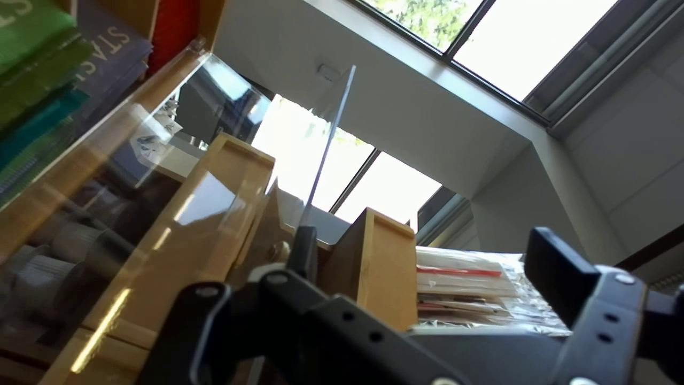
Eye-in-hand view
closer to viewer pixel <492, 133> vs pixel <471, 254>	pixel <471, 254>
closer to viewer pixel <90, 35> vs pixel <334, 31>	pixel <90, 35>
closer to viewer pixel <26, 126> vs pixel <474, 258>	pixel <26, 126>
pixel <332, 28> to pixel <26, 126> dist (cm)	204
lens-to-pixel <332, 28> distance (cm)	201
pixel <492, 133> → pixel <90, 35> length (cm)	229
